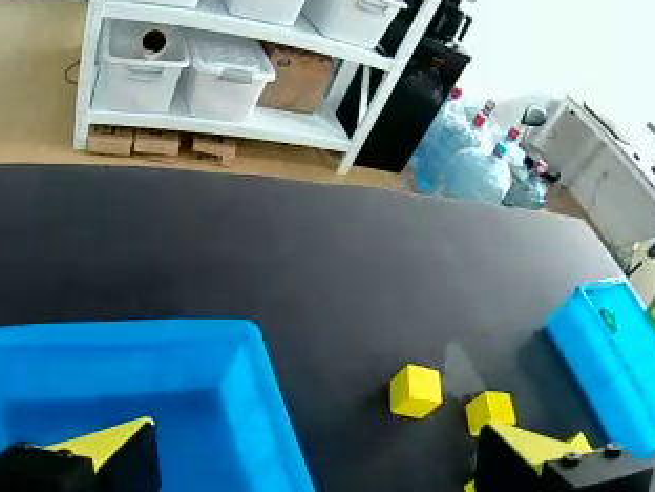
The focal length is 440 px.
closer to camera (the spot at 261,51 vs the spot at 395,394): spot at 395,394
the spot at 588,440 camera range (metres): 0.393
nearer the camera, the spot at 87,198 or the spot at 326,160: spot at 87,198
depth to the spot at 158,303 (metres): 0.310
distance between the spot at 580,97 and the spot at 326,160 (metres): 2.279
